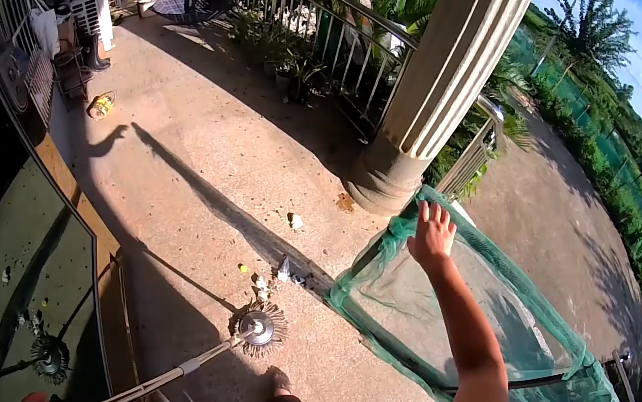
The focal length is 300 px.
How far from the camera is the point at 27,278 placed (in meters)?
0.826

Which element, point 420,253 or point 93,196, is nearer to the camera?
point 420,253

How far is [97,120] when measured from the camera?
4.832 ft

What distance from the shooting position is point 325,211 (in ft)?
5.300

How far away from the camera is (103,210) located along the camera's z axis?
1207mm

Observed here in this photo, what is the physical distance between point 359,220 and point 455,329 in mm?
1248

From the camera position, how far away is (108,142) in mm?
1433

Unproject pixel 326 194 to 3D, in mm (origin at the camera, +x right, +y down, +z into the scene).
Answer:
(32, -36, 1677)

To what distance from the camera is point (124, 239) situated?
46.83 inches

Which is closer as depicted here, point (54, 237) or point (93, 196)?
point (54, 237)

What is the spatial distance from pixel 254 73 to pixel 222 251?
55.89 inches

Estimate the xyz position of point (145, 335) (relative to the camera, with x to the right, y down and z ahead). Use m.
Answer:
(-0.723, 0.568, 1.003)

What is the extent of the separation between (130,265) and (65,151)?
914mm

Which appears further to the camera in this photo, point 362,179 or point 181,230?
point 362,179

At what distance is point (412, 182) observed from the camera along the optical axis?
1.605m

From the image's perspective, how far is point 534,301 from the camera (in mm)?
554

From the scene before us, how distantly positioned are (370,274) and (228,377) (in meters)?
0.722

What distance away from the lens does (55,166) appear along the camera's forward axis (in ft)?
1.784

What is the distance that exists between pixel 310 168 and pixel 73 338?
1518 millimetres

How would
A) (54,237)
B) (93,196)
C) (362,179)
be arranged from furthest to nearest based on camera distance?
(362,179) > (93,196) > (54,237)

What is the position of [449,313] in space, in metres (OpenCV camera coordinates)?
(0.202, 0.167, 0.407)

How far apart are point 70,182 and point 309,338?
1253 millimetres

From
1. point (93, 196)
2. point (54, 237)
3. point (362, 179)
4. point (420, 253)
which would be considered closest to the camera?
point (420, 253)
